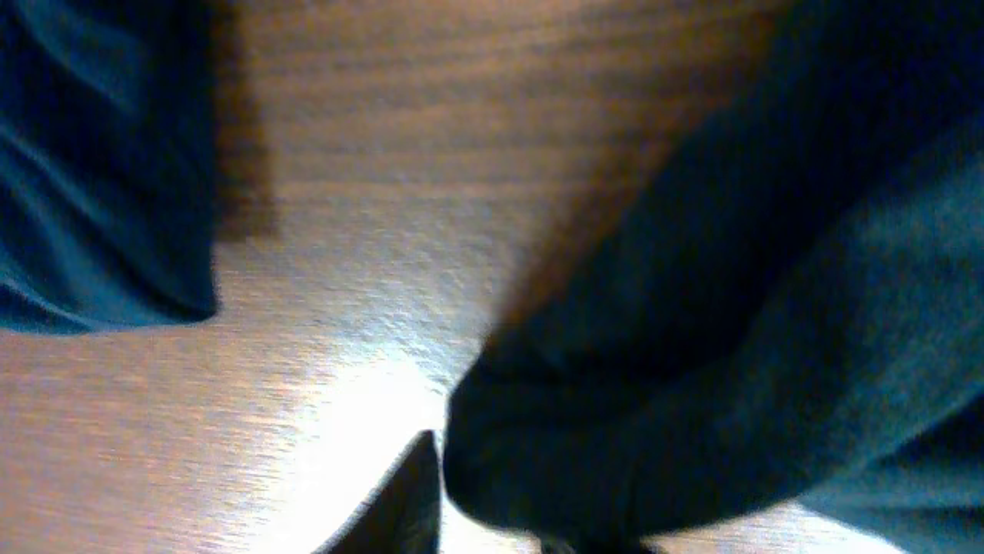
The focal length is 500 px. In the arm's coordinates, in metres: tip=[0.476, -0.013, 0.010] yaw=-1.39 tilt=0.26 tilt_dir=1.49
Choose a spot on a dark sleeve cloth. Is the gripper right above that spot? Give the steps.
Dark sleeve cloth: pixel (108, 163)
Going straight down, the gripper lands at: (498, 429)
Gap right in the picture ≈ -0.063 m
Gap up in the picture ≈ 0.053 m
Picture right, in the arm's axes = (cos(yaw), sin(yaw)) = (cos(-1.39), sin(-1.39)) = (0.180, -0.984)
Picture up, in the arm's axes = (-sin(yaw), cos(yaw)) = (0.984, 0.180)
Move = gap right × picture right + gap up × picture up = -0.063 × (0.180, -0.984) + 0.053 × (0.984, 0.180) = (0.041, 0.072) m
Target = tip + move = (0.476, -0.013) + (0.041, 0.072) = (0.517, 0.059) m
Distance to move = √(0.041² + 0.072²) = 0.083 m
Lined up (within 0.02 m)? 0.083 ≥ 0.02, so no
